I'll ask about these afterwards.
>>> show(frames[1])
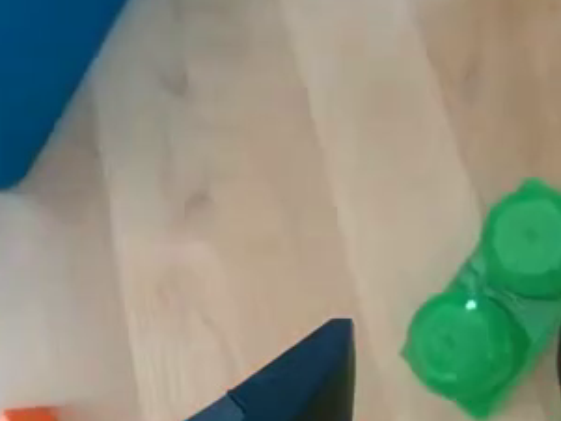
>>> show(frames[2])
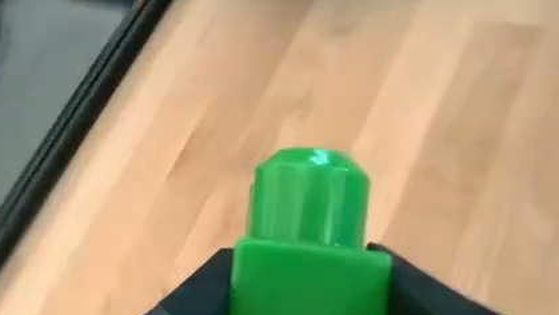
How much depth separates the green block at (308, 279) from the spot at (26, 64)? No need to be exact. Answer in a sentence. It's 74 inches farther away.
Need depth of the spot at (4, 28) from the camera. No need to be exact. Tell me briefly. 84 inches.
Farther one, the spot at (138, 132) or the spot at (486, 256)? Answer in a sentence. That's the spot at (138, 132).
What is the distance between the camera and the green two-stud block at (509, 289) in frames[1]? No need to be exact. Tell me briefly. Depth: 6 inches.
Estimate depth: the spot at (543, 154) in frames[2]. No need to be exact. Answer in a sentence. I'd estimate 12 inches.
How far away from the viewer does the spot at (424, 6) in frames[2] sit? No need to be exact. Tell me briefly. 15 inches, roughly.
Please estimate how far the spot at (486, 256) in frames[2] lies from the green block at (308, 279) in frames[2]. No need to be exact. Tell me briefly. Looks like 9 inches.
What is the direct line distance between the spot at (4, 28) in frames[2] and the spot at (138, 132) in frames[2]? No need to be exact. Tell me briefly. About 87 inches.
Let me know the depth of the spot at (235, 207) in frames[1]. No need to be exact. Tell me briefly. About 9 inches.
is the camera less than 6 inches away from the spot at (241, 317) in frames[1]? Nope
